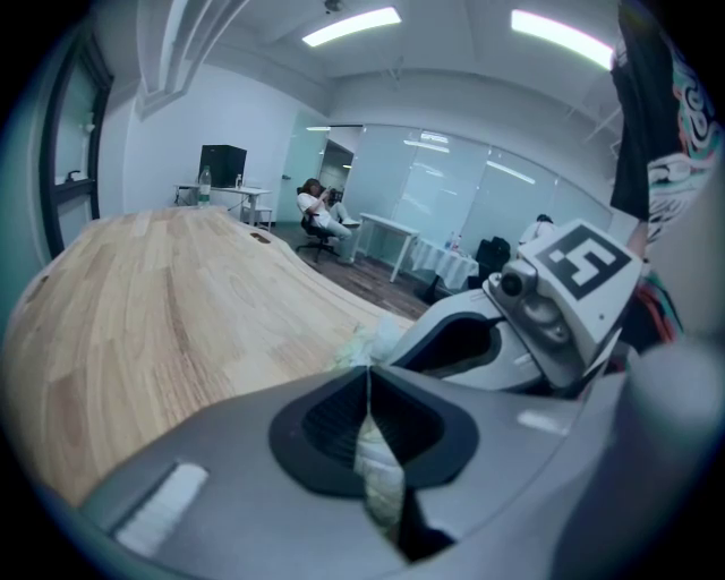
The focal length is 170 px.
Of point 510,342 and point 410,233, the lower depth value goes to point 510,342.
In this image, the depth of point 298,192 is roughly 2.34 m.
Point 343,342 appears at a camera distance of 0.24 m.
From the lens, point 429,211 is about 2.50 m away.
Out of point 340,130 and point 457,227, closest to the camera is point 457,227.
